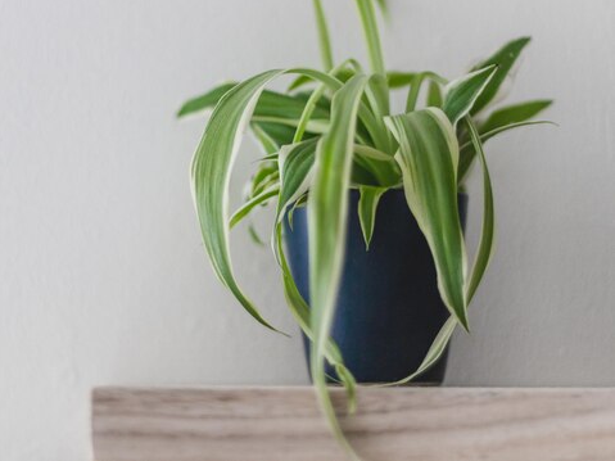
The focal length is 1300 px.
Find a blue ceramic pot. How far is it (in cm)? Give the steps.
Pixel: (381, 290)
Edges: (353, 190), (402, 375)
Span in pixels = √((402 - 353)² + (375 - 190)²) = 191 px
Actual span ≈ 12.8 cm
Depth = focal length × actual span / span in pixels = 1300 × 12.8 / 191 = 87.1 cm
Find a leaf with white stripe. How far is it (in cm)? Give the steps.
Pixel: (435, 195)
Edges: (417, 111), (466, 326)
Span in pixels = √((466 - 417)² + (326 - 111)²) = 221 px
Actual span ≈ 13.6 cm
Depth = focal length × actual span / span in pixels = 1300 × 13.6 / 221 = 80.0 cm
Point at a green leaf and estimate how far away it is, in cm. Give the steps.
Pixel: (478, 262)
Edges: (419, 375), (478, 134)
Span in pixels = √((478 - 419)² + (375 - 134)²) = 248 px
Actual span ≈ 16.0 cm
Depth = focal length × actual span / span in pixels = 1300 × 16.0 / 248 = 83.9 cm
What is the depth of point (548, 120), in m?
1.028
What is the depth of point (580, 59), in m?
1.040
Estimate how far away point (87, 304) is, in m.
0.990
